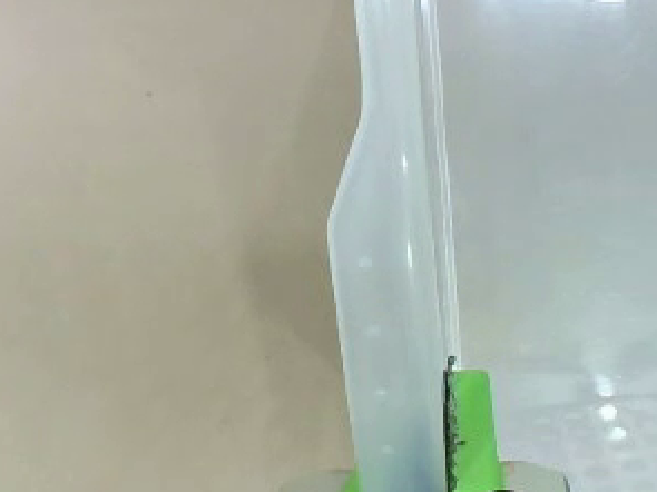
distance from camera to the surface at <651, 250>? approximately 7.3in
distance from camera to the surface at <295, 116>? approximately 7.6in
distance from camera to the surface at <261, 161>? approximately 7.8in
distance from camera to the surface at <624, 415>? approximately 8.0in
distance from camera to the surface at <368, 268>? approximately 4.4in
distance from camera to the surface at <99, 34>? approximately 7.4in
